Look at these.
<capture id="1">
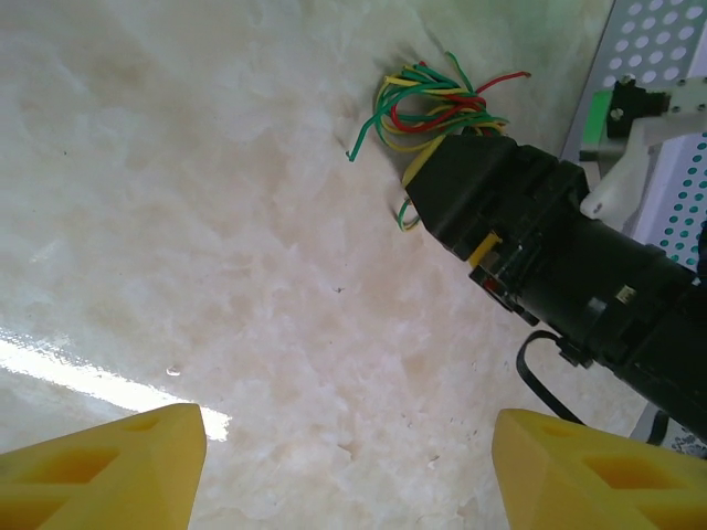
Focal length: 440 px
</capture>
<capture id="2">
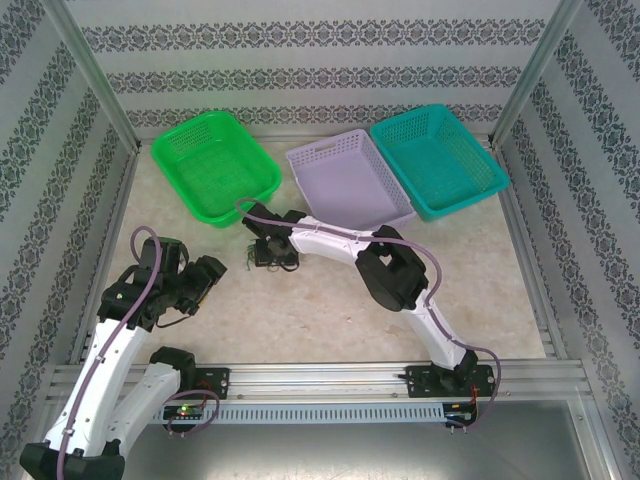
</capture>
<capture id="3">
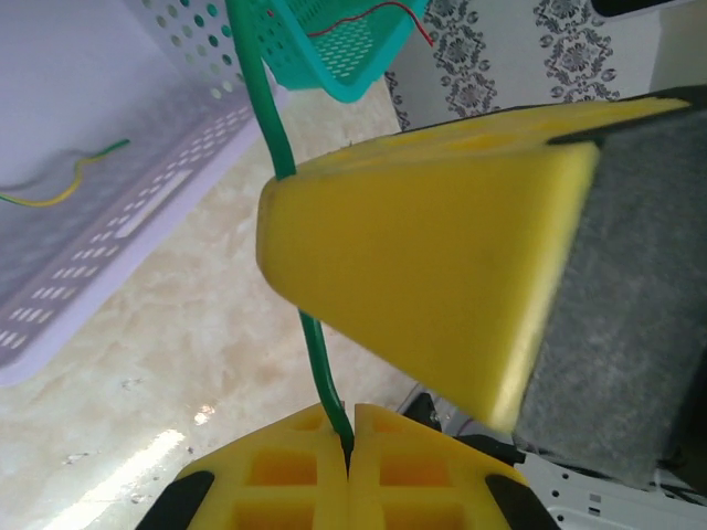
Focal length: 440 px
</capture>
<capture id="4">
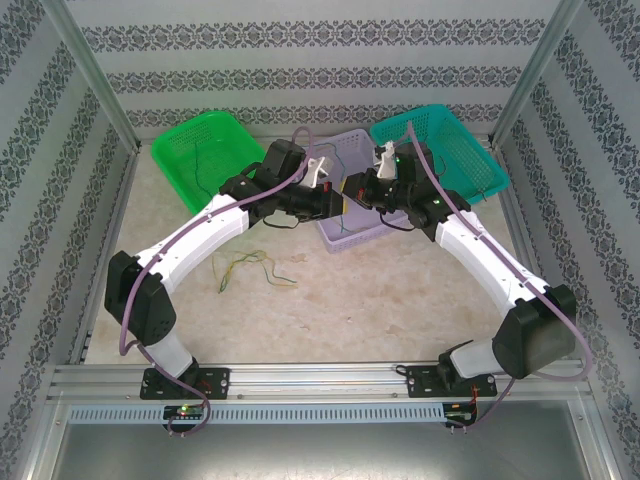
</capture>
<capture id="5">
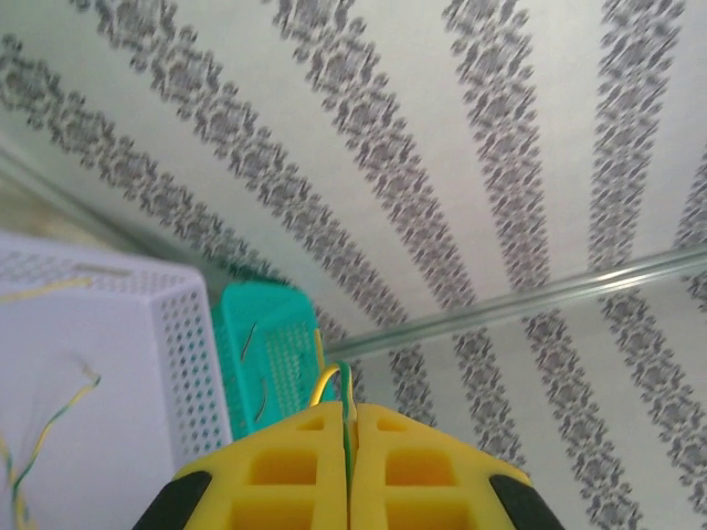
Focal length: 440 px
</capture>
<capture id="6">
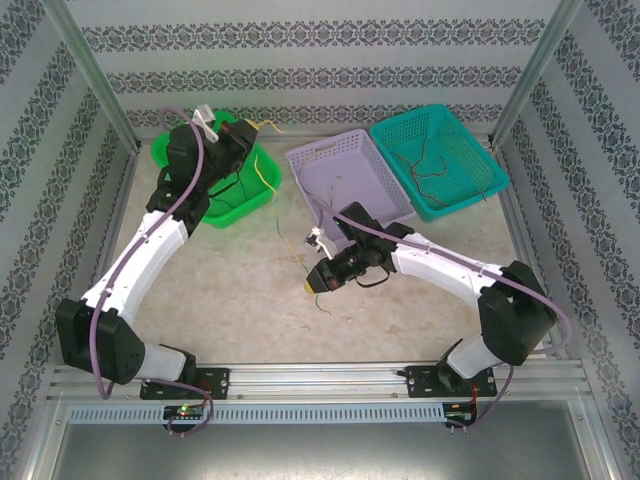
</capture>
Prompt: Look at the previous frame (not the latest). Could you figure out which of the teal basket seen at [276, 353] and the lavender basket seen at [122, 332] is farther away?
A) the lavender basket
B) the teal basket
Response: B) the teal basket

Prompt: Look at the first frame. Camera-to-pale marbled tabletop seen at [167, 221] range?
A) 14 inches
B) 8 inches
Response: B) 8 inches

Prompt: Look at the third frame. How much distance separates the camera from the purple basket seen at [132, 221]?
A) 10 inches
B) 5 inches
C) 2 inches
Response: A) 10 inches

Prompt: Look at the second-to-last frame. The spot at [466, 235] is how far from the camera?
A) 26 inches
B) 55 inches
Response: A) 26 inches

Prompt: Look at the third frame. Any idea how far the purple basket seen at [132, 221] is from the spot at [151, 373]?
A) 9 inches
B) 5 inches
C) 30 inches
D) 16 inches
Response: B) 5 inches

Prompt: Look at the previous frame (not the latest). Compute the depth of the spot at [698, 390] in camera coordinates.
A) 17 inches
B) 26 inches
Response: B) 26 inches

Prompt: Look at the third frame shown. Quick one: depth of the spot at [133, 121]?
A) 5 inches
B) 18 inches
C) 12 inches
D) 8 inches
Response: C) 12 inches

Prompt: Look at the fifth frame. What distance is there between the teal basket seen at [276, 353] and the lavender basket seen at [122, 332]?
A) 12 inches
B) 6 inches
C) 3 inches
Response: A) 12 inches

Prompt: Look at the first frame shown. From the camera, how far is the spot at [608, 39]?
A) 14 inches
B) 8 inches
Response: A) 14 inches

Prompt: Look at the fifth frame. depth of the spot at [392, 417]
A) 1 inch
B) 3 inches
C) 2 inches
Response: B) 3 inches

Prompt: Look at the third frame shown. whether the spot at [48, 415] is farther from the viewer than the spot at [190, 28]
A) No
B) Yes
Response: A) No

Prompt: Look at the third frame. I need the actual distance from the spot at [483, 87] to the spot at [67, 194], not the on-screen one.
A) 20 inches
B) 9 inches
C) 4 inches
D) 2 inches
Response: A) 20 inches

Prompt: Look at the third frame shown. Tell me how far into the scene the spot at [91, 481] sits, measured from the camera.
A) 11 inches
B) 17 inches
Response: A) 11 inches

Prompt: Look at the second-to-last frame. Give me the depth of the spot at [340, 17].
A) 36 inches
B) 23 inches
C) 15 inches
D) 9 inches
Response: C) 15 inches

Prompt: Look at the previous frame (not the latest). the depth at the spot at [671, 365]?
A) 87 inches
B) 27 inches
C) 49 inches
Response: B) 27 inches

